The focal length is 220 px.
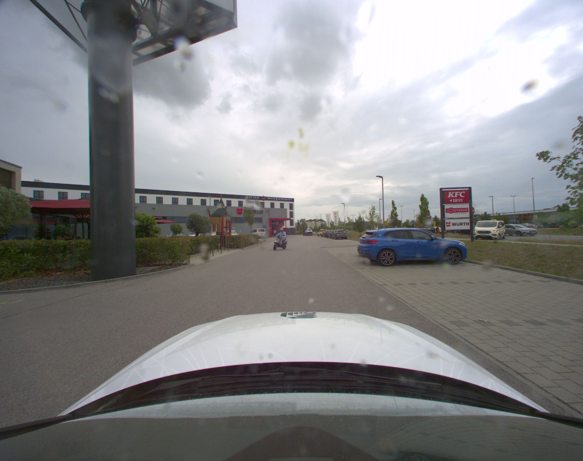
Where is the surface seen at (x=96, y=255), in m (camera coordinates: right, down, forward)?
(-7.85, 1.03, 8.59)

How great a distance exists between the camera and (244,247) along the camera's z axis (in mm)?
18814

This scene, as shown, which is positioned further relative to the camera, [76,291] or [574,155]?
[574,155]

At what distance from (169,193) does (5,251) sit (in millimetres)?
67719

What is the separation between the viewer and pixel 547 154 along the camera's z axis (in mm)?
8846

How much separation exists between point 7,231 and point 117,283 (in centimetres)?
606

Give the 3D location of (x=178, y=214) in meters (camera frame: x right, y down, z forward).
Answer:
(-22.16, -2.70, 41.12)

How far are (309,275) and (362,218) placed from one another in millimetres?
37270

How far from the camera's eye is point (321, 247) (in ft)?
62.4

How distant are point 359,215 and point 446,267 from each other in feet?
114

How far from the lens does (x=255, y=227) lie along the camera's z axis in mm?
48642

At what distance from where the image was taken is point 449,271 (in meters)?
7.38

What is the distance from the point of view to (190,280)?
653 centimetres

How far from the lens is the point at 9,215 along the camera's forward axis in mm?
7374

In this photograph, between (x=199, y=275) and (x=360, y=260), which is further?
(x=360, y=260)

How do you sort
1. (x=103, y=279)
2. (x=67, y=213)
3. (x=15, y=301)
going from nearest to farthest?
(x=15, y=301) < (x=103, y=279) < (x=67, y=213)

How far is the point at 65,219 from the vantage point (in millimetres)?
16536

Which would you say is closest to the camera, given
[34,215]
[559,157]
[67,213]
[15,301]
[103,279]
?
[15,301]

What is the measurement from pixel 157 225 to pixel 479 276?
13.6 m

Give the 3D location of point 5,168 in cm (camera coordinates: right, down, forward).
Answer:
(-2146, -442, 1615)

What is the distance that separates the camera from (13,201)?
24.7 ft

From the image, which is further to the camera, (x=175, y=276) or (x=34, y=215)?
(x=34, y=215)

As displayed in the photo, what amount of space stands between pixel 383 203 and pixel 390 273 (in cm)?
1352
